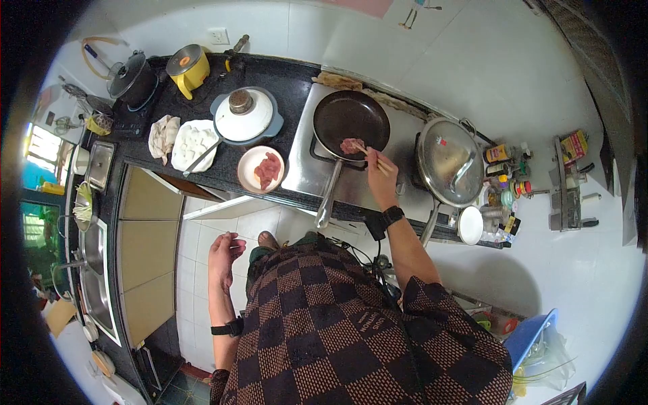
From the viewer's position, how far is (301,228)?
4.671 ft

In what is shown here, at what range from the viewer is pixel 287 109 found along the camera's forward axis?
70.4cm

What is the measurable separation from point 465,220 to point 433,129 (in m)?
0.524

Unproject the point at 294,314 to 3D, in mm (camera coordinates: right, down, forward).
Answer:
(-66, 172, 275)

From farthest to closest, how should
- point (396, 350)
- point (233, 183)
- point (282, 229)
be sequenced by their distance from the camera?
1. point (282, 229)
2. point (233, 183)
3. point (396, 350)

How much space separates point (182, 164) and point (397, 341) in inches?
32.43

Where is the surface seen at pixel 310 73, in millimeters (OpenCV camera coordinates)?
(-116, -527, 732)

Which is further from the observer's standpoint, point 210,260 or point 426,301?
point 210,260

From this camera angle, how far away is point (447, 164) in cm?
62.3

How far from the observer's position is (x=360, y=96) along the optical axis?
0.667 metres

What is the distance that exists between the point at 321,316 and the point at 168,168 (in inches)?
30.92

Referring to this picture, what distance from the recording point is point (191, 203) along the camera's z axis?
1181 mm

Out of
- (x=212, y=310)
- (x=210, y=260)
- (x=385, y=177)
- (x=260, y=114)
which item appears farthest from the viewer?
(x=260, y=114)

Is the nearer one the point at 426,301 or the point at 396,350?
the point at 396,350

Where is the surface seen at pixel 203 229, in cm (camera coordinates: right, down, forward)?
(-97.5, 20.8, 125.6)

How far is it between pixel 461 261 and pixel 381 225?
1111 millimetres

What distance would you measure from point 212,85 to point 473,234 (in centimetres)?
136.3

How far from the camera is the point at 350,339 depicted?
0.220 m

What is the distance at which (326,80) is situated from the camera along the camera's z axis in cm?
71.6

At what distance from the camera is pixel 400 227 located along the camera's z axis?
0.477 meters

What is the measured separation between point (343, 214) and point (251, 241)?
866mm

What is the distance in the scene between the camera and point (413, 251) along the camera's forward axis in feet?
1.456

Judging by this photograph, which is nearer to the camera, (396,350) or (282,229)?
(396,350)
